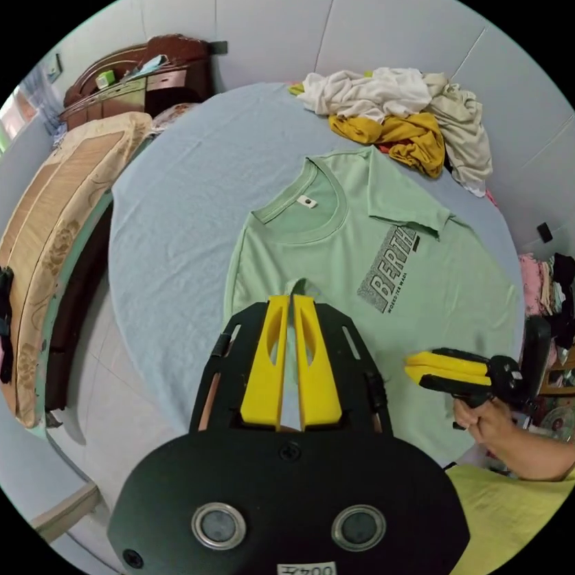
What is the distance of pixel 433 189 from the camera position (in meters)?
0.44

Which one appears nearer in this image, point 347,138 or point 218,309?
point 218,309

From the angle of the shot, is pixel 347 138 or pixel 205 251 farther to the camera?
pixel 347 138

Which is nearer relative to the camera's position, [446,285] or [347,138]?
[446,285]

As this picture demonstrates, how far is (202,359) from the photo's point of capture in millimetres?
257

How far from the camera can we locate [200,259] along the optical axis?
0.30 metres

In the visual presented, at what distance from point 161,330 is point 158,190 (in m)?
0.29

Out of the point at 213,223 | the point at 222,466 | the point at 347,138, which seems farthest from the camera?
the point at 347,138

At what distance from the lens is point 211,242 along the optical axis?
308 mm

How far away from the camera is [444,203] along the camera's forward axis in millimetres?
428

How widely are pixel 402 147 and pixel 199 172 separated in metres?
0.53

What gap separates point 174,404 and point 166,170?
1.522 feet

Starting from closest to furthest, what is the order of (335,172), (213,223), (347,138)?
(213,223) < (335,172) < (347,138)

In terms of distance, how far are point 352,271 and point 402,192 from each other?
26.5 centimetres

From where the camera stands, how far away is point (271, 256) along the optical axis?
1.001 ft

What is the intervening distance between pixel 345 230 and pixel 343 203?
6.6 centimetres

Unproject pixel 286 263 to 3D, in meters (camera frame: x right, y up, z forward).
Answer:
(-0.001, 0.039, 0.310)

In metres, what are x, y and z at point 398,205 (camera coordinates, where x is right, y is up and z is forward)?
(0.247, 0.188, 0.375)

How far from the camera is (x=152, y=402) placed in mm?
228

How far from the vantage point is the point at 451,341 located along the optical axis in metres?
0.31

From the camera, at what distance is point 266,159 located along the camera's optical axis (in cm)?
37.2

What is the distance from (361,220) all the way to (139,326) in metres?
0.44

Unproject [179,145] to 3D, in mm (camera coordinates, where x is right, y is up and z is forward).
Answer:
(-269, 361, 368)
